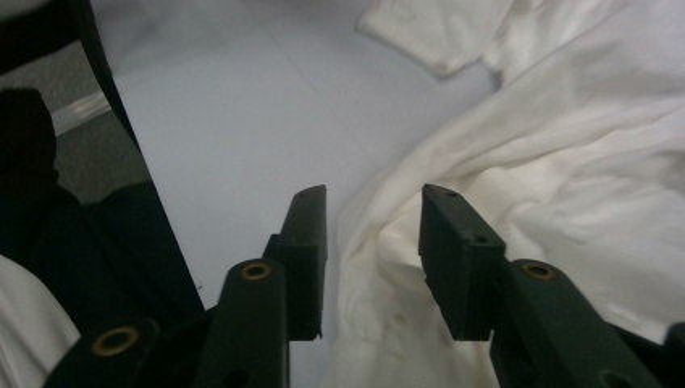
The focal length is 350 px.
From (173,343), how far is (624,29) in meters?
0.284

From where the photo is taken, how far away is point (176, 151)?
20.5 centimetres

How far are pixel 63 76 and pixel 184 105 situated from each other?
1326 mm

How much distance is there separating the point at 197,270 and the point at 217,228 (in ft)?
0.075

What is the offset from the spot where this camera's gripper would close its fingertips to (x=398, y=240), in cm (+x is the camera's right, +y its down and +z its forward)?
(1.8, 1.3, 5.5)

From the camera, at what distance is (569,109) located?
0.193 metres

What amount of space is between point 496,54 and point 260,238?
0.178 m

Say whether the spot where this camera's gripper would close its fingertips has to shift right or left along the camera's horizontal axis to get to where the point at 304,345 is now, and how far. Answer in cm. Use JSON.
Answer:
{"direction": "left", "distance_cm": 2.5}

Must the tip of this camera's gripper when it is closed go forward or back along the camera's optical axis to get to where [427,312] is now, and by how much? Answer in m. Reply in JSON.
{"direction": "forward", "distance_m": 0.042}

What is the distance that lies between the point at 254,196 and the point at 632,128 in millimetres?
205

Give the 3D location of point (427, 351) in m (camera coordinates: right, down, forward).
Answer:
(0.037, 0.067, 0.149)

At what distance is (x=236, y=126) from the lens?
0.208 meters

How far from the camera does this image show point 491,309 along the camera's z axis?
0.246ft

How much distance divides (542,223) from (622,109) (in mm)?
86

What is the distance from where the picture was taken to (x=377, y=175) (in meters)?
0.187

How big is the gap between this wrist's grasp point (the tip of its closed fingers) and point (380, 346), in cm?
7.1

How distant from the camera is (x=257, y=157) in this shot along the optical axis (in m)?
0.199

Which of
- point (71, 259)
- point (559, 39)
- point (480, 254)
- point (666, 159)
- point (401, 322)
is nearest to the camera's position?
point (480, 254)

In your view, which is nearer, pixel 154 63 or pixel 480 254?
pixel 480 254

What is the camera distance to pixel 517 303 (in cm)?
6.4

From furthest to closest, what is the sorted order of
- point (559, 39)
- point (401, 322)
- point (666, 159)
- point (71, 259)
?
point (71, 259) > point (559, 39) > point (666, 159) > point (401, 322)

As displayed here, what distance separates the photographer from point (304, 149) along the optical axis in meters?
0.198

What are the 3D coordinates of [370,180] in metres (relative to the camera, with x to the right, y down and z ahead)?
(0.016, -0.008, 0.186)

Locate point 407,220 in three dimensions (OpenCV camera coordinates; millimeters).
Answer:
(33, 13, 173)

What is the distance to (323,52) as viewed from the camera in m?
0.228

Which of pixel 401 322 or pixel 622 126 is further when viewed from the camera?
pixel 622 126

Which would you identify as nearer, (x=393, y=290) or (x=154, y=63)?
(x=393, y=290)
